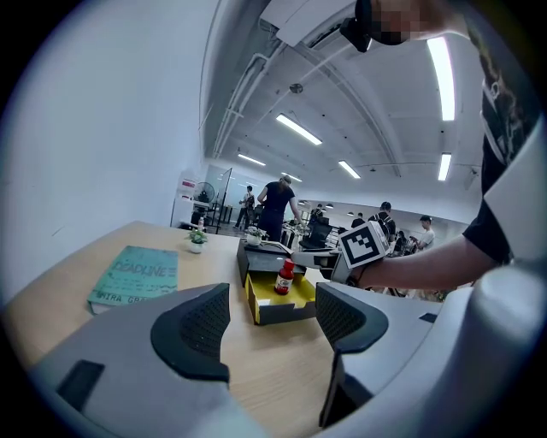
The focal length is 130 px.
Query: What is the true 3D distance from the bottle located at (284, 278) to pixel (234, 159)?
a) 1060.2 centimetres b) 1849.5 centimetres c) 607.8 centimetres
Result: c
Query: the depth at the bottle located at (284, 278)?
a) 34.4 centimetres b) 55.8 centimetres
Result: a
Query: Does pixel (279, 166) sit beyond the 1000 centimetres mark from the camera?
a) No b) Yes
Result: a
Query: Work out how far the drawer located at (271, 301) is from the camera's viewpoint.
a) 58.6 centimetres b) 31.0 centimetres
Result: b
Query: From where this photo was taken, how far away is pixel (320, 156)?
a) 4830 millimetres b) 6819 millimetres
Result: a
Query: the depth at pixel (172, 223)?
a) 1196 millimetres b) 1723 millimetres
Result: b
